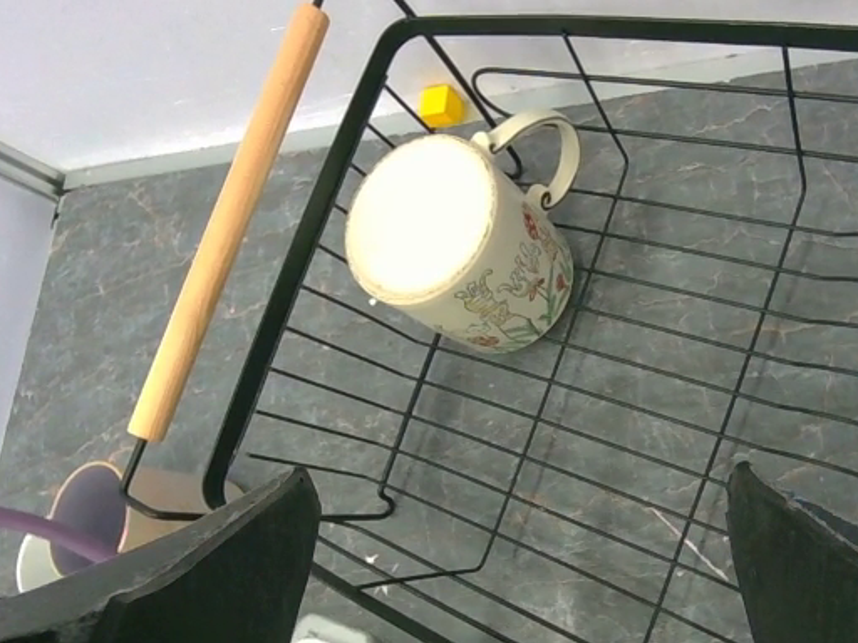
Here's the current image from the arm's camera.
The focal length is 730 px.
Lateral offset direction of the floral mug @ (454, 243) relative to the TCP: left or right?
left

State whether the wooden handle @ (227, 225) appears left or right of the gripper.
left

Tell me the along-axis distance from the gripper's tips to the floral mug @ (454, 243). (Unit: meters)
0.23

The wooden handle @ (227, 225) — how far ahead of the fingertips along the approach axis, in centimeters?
23

